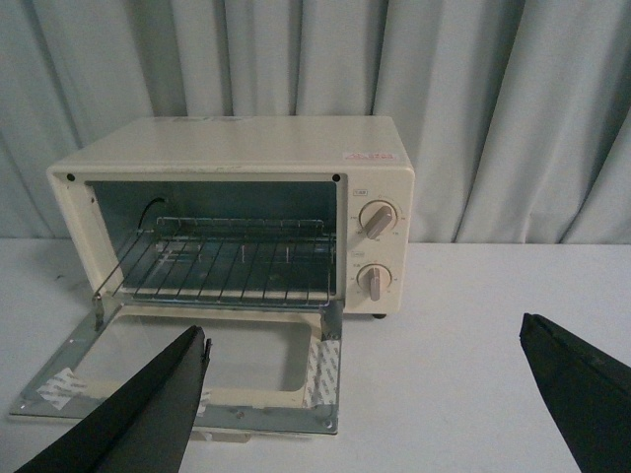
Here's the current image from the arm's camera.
What's the fingertip-to-target distance if the target is the knobs located at [378, 220]? Tell me briefly.
28.0 cm.
